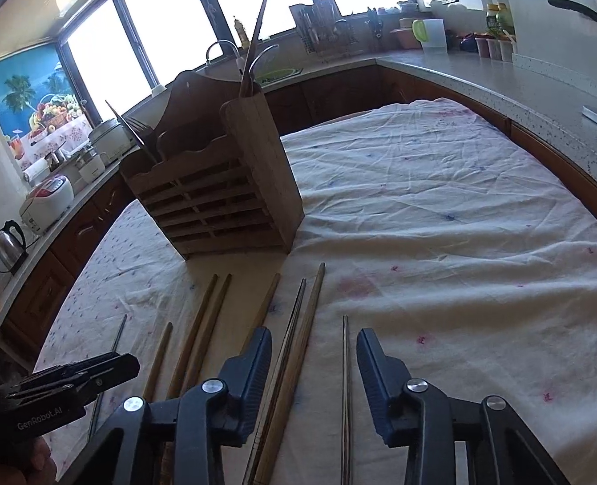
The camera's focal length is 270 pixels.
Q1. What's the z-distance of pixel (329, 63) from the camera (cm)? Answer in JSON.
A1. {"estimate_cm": 117.4}

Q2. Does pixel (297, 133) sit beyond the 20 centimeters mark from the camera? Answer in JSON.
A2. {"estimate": true}

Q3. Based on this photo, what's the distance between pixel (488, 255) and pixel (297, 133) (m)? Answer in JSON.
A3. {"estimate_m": 0.408}

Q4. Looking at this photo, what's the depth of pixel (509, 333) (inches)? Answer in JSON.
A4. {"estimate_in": 4.8}

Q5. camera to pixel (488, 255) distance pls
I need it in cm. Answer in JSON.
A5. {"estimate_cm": 16.7}

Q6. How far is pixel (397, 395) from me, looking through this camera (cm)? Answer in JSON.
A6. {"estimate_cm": 7.0}

